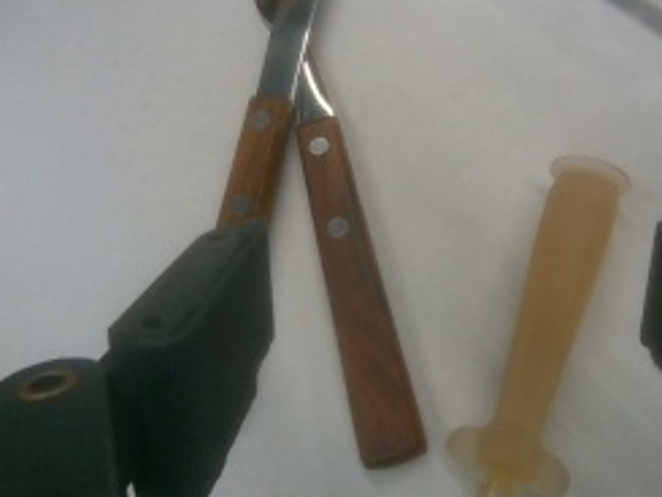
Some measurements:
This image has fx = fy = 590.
(1) If a laser pointer held at the beige plastic handle seen at (503,447) put its dot on the tan handle seen at (379,387), in which direction across the image was it shining, left or right?
Solution: left
(2) From the camera's view, does putting your hand on the right side of the tan handle seen at (379,387) and pushing move the tan handle seen at (379,387) toward the beige plastic handle seen at (503,447)?
Solution: no
